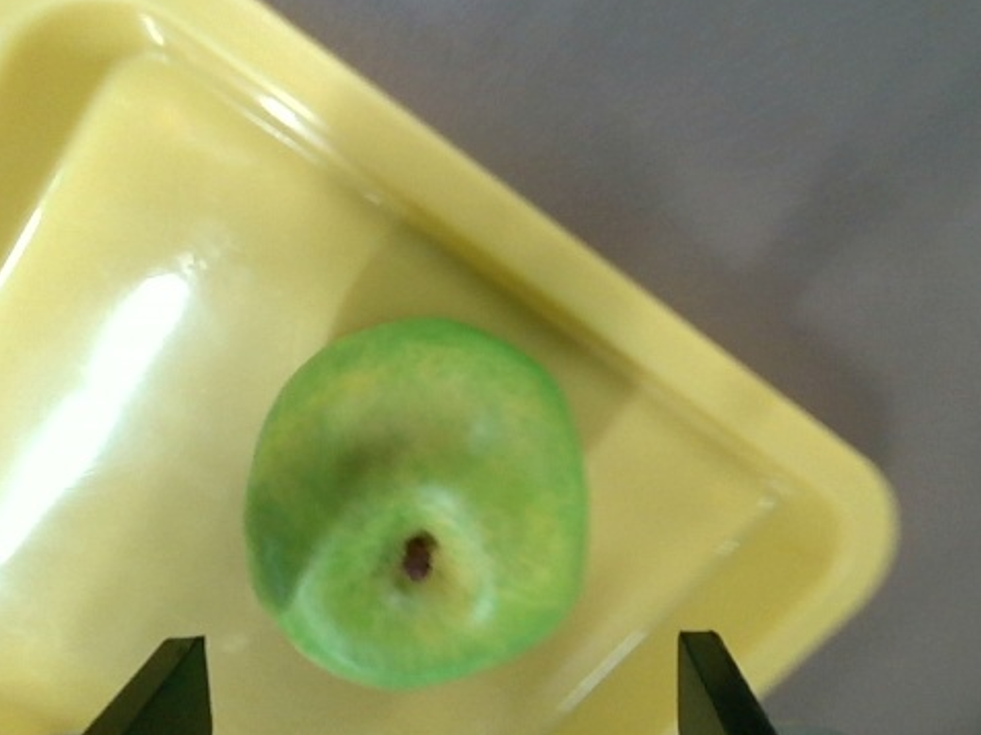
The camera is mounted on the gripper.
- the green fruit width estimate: 0.07 m
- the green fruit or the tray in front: the green fruit
